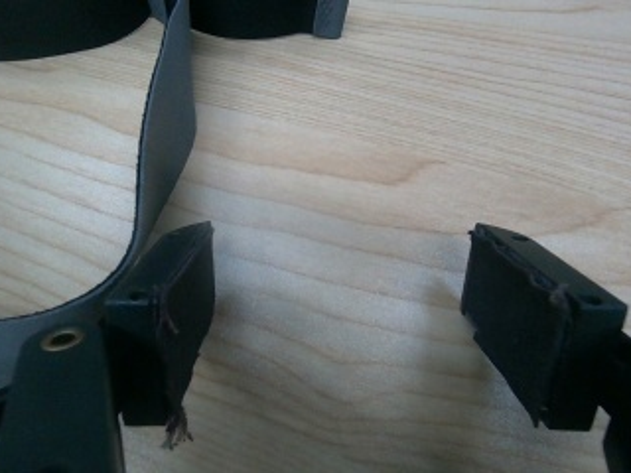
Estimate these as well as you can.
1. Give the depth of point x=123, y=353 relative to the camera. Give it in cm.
6.4
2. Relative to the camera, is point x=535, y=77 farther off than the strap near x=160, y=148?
Yes
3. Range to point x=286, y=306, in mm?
109
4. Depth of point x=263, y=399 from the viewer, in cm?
9.8
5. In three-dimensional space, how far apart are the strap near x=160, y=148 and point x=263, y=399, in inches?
2.4
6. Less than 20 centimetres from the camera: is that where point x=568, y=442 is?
Yes
